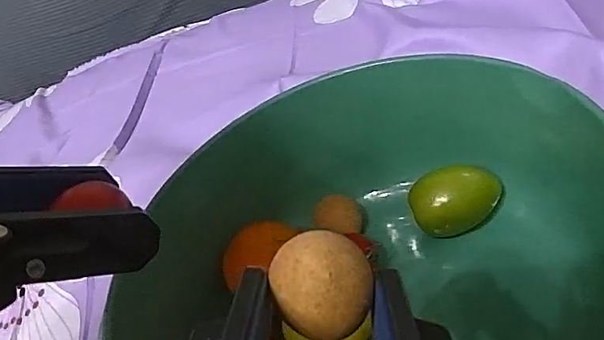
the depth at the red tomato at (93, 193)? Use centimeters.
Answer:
approx. 13.1 centimeters
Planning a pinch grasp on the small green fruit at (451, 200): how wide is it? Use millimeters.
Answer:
approx. 45 millimeters
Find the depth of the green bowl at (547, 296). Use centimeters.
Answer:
approx. 18.5 centimeters
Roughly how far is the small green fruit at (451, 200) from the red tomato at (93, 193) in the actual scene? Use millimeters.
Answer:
approx. 156 millimeters
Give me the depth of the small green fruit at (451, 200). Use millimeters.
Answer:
approx. 221 millimeters
